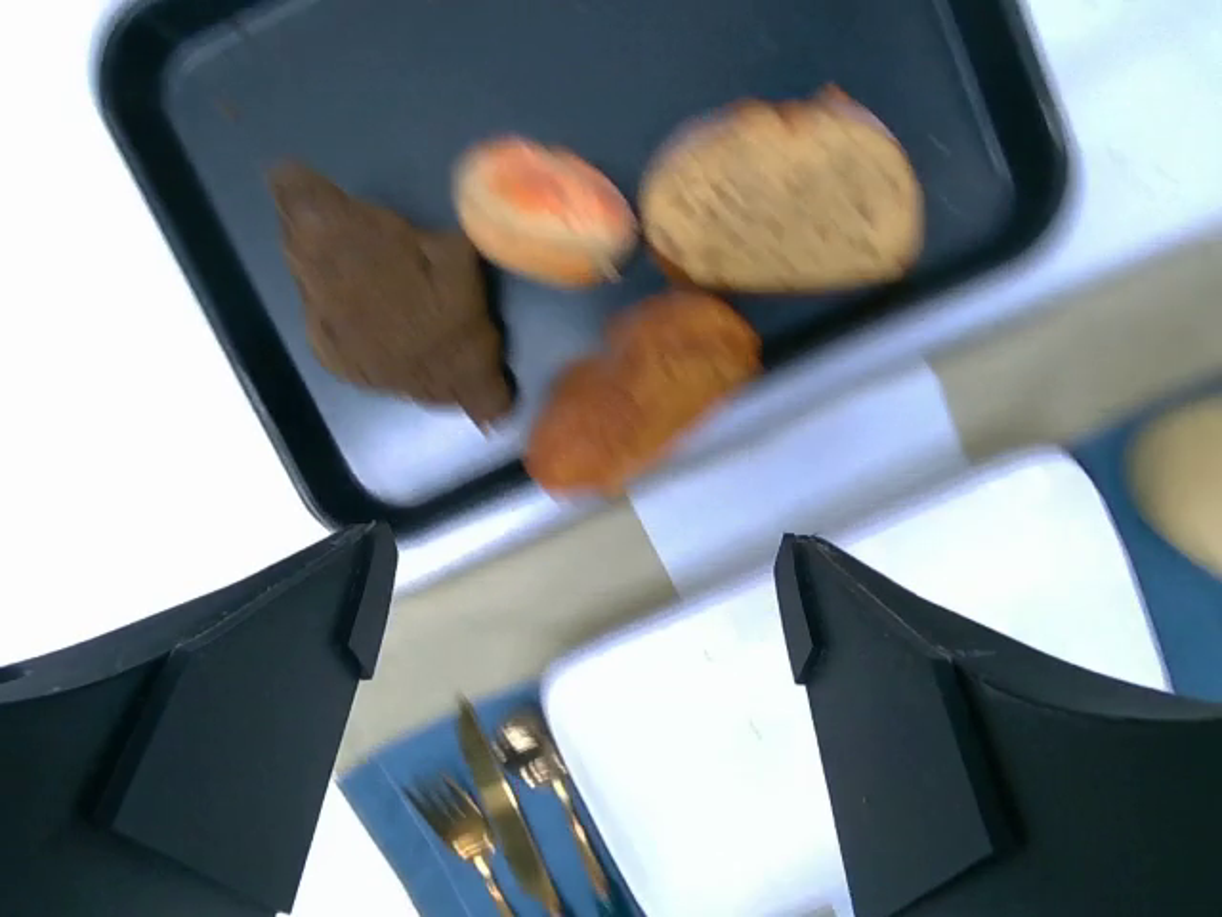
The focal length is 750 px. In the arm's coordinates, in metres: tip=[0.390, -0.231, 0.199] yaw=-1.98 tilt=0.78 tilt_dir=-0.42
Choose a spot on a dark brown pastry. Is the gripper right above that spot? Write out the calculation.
Dark brown pastry: at (392, 291)
Going straight down, the gripper lands at: (592, 472)
Error right in the image ~ -0.073 m
Error up in the image ~ 0.067 m
Image right, in the arm's axes = (cos(yaw), sin(yaw)) = (cos(-1.98), sin(-1.98)) = (-0.398, -0.917)
Image up, in the arm's axes = (-sin(yaw), cos(yaw)) = (0.917, -0.398)
Move = error right * image right + error up * image up = -0.073 * (-0.398, -0.917) + 0.067 * (0.917, -0.398) = (0.090, 0.040) m
New position = tip + move = (0.390, -0.231) + (0.090, 0.040) = (0.480, -0.191) m
Length of the move = sqrt(0.090**2 + 0.040**2) = 0.098 m
Lined up (within 0.02 m)? 0.098 >= 0.02, so no
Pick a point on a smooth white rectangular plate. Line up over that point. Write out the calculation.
Smooth white rectangular plate: at (676, 715)
Going straight down, the gripper lands at: (592, 472)
Error right in the image ~ 0.039 m
Error up in the image ~ -0.115 m
Image right, in the arm's axes = (cos(yaw), sin(yaw)) = (cos(-1.98), sin(-1.98)) = (-0.398, -0.917)
Image up, in the arm's axes = (-sin(yaw), cos(yaw)) = (0.917, -0.398)
Move = error right * image right + error up * image up = 0.039 * (-0.398, -0.917) + (-0.115) * (0.917, -0.398) = (-0.121, 0.010) m
New position = tip + move = (0.390, -0.231) + (-0.121, 0.010) = (0.269, -0.221) m
Length of the move = sqrt((-0.121)**2 + 0.010**2) = 0.121 m
Lined up before moving (within 0.02 m)? 0.121 >= 0.02, so no
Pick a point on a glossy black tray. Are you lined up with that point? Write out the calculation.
Glossy black tray: at (371, 90)
Going straight down, the gripper lands at: (592, 472)
Error right in the image ~ -0.093 m
Error up in the image ~ 0.155 m
Image right, in the arm's axes = (cos(yaw), sin(yaw)) = (cos(-1.98), sin(-1.98)) = (-0.398, -0.917)
Image up, in the arm's axes = (-sin(yaw), cos(yaw)) = (0.917, -0.398)
Move = error right * image right + error up * image up = -0.093 * (-0.398, -0.917) + 0.155 * (0.917, -0.398) = (0.179, 0.024) m
New position = tip + move = (0.390, -0.231) + (0.179, 0.024) = (0.569, -0.207) m
Length of the move = sqrt(0.179**2 + 0.024**2) = 0.181 m
Lined up (within 0.02 m)? 0.181 >= 0.02, so no
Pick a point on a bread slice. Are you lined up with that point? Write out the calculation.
Bread slice: at (791, 195)
Going straight down, the gripper lands at: (592, 472)
Error right in the image ~ 0.077 m
Error up in the image ~ 0.109 m
Image right, in the arm's axes = (cos(yaw), sin(yaw)) = (cos(-1.98), sin(-1.98)) = (-0.398, -0.917)
Image up, in the arm's axes = (-sin(yaw), cos(yaw)) = (0.917, -0.398)
Move = error right * image right + error up * image up = 0.077 * (-0.398, -0.917) + 0.109 * (0.917, -0.398) = (0.069, -0.114) m
New position = tip + move = (0.390, -0.231) + (0.069, -0.114) = (0.459, -0.345) m
Length of the move = sqrt(0.069**2 + (-0.114)**2) = 0.133 m
Lined up (within 0.02 m)? 0.133 >= 0.02, so no
